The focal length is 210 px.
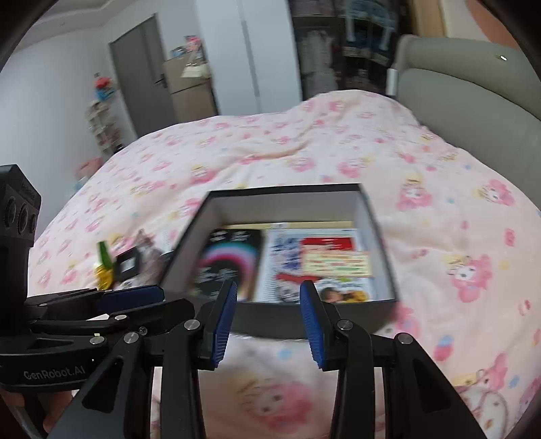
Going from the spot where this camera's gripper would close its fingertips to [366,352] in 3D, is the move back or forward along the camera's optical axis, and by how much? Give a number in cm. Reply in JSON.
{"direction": "back", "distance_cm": 7.0}

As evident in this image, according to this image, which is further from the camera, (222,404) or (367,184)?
(367,184)

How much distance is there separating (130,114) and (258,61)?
197.8 cm

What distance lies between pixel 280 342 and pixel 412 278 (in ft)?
0.728

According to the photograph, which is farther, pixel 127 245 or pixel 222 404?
pixel 127 245

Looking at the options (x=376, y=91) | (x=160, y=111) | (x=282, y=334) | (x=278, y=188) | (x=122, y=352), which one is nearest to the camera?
(x=122, y=352)

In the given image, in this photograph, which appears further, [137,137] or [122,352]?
[137,137]

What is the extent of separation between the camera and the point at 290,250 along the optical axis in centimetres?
34.3

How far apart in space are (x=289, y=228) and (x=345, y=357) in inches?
13.73

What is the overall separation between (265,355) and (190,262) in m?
0.190

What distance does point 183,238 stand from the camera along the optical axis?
0.316m

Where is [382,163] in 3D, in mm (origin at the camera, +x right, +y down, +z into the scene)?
(268, -159, 417)

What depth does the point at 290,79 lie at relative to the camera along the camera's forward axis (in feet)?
4.599

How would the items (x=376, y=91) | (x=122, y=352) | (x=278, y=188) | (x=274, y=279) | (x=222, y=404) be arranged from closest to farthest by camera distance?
(x=122, y=352)
(x=222, y=404)
(x=274, y=279)
(x=278, y=188)
(x=376, y=91)

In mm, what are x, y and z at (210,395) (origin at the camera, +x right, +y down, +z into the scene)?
(-74, 209, 195)

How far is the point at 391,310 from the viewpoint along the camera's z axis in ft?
0.625

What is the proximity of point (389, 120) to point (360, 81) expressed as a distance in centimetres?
113.3

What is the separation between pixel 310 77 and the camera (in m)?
1.394

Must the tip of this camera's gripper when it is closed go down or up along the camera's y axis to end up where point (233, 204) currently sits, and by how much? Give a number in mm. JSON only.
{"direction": "up", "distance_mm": 90}

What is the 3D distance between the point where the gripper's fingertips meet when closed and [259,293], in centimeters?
17.1

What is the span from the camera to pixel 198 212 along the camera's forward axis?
1.189 ft

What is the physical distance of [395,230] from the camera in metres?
0.334

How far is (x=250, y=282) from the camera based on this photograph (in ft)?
1.006

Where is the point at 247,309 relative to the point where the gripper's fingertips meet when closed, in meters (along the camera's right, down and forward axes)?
(-0.024, 0.050, 0.088)

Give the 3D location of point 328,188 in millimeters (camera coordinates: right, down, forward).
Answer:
(108, -77, 359)

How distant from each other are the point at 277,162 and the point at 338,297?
1.501ft

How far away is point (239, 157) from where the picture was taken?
0.667 m
